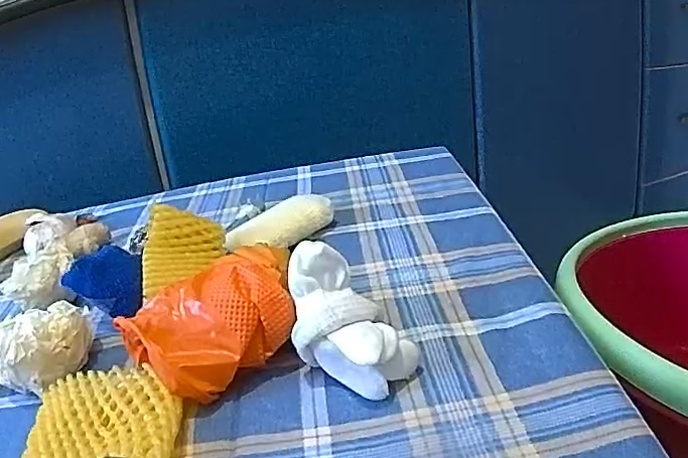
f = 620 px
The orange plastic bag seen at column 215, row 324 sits 0.298 metres from the camera.
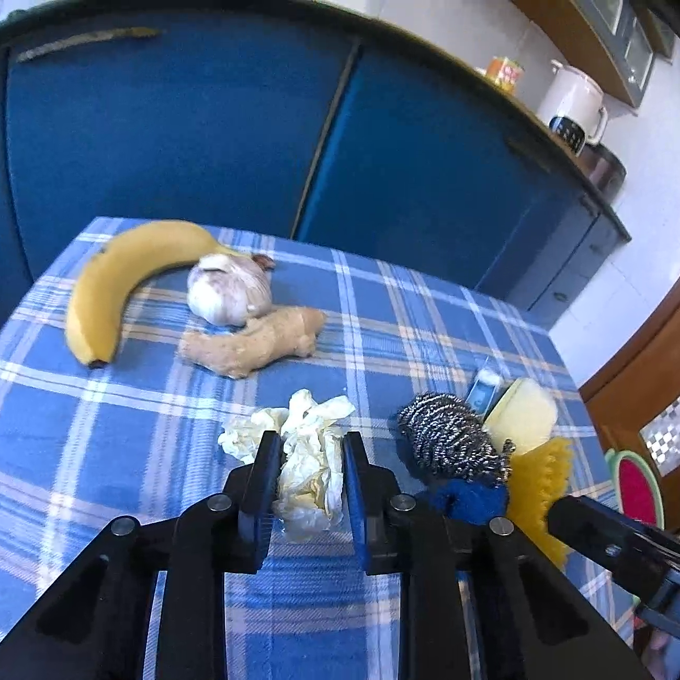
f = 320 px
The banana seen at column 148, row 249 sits 0.192 metres from the camera.
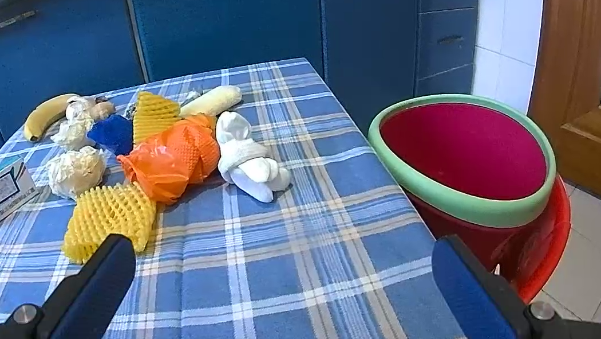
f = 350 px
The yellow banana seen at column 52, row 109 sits 0.503 metres from the camera.
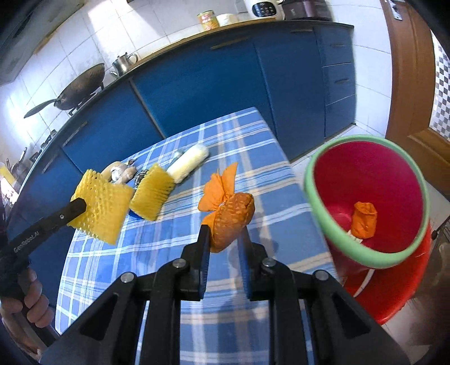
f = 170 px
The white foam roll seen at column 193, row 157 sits 0.306 metres from the camera.
